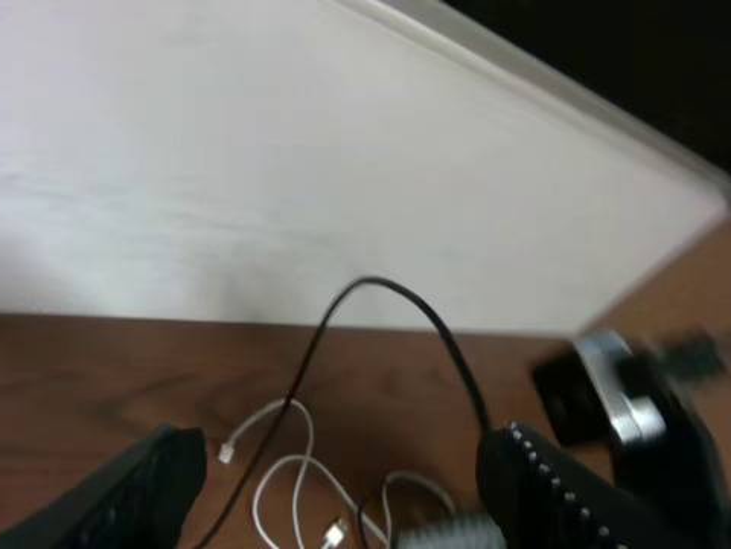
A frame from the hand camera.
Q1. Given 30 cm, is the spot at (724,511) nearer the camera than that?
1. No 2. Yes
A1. 2. Yes

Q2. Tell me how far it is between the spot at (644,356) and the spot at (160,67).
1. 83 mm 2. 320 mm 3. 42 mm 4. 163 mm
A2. 2. 320 mm

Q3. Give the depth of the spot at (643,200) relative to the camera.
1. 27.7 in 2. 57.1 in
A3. 1. 27.7 in

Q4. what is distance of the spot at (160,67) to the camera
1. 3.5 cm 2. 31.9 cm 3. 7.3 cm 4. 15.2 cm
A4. 2. 31.9 cm

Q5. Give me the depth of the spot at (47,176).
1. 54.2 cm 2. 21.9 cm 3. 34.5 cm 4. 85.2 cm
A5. 3. 34.5 cm

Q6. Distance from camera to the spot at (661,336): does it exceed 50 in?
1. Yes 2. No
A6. 2. No

